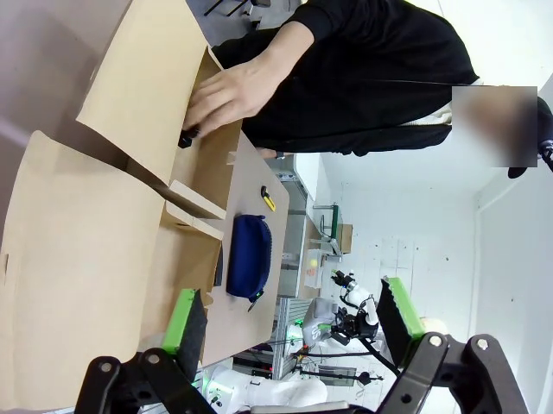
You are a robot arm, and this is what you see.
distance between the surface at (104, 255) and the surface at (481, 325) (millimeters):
3794
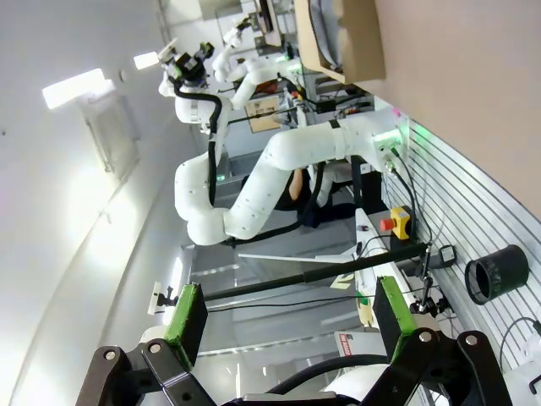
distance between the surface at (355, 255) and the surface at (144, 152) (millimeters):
2981
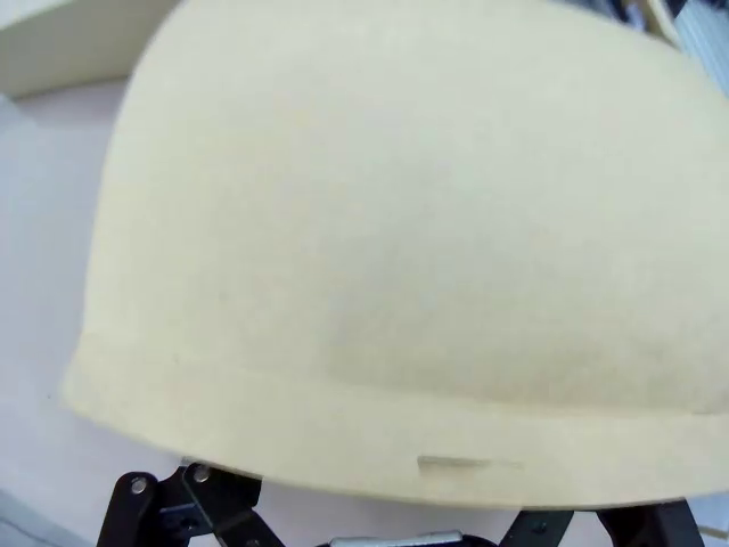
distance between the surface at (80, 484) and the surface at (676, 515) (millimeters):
265
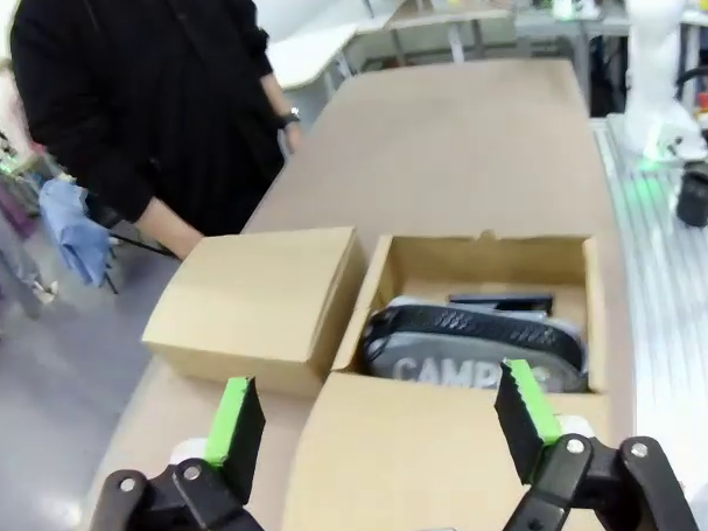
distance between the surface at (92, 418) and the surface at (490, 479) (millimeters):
1839
